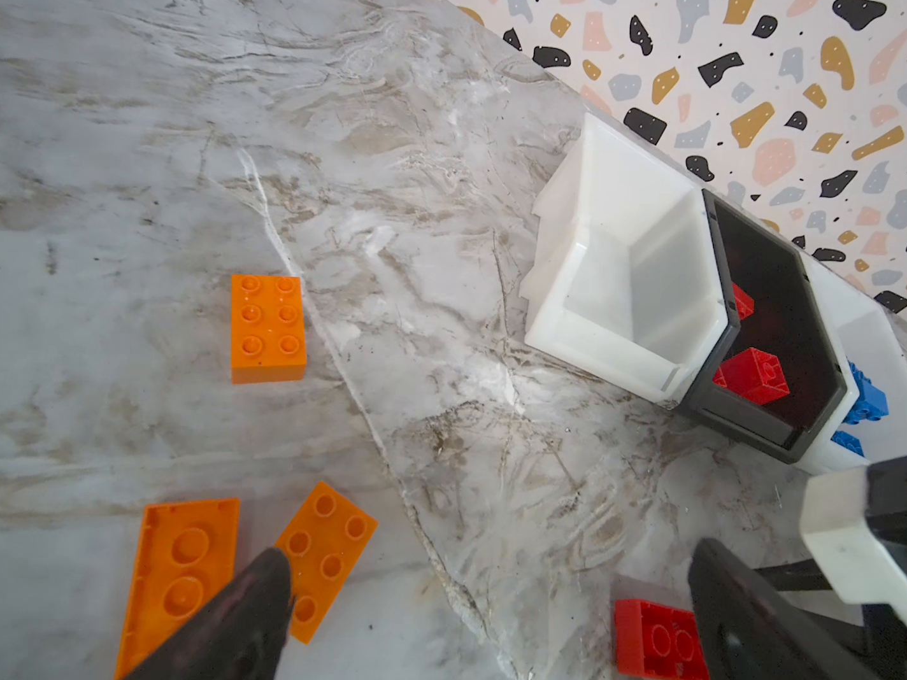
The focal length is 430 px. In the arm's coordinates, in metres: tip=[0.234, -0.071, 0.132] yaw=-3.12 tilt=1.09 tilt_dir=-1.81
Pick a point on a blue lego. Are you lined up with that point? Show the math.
Blue lego: pixel (872, 402)
Spot straight below the gripper: (355, 600)
Offset right in the picture ~ 0.389 m
Offset up in the picture ~ 0.133 m
Picture right, in the arm's axes = (cos(yaw), sin(yaw)) = (cos(-3.12), sin(-3.12)) = (-1.000, -0.022)
Picture up, in the arm's axes = (-sin(yaw), cos(yaw)) = (0.022, -1.000)
Move = offset right * picture right + offset up * picture up = 0.389 * (-1.000, -0.022) + 0.133 * (0.022, -1.000) = (-0.386, -0.142) m
Target = tip + move = (0.234, -0.071) + (-0.386, -0.142) = (-0.152, -0.213) m
Distance to move = sqrt((-0.386)**2 + (-0.142)**2) = 0.411 m
Lined up (within 0.02 m)? 0.411 >= 0.02, so no
